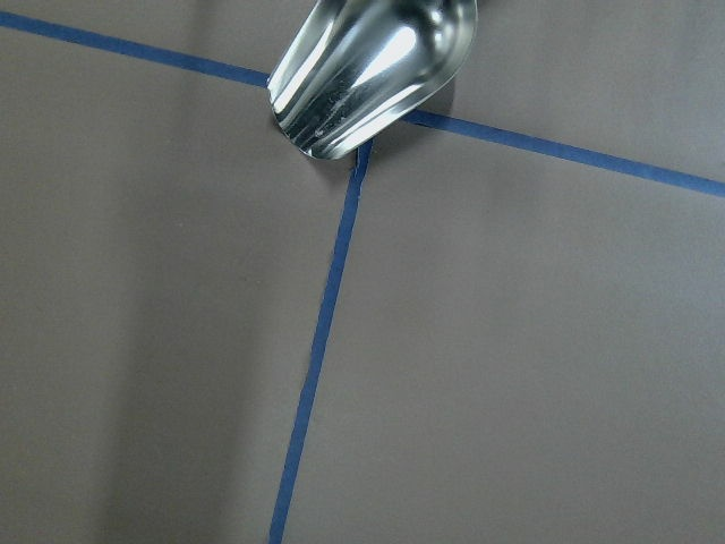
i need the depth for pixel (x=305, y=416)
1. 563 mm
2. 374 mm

2

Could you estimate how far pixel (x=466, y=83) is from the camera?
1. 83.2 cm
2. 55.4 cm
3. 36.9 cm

3

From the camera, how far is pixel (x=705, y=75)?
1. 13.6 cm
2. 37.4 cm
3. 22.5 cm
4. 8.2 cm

2

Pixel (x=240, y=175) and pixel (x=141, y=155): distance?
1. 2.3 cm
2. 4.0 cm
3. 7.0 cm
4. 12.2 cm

3

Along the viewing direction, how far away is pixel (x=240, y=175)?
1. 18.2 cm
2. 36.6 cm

2

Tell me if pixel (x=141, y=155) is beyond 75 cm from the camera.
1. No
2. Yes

1

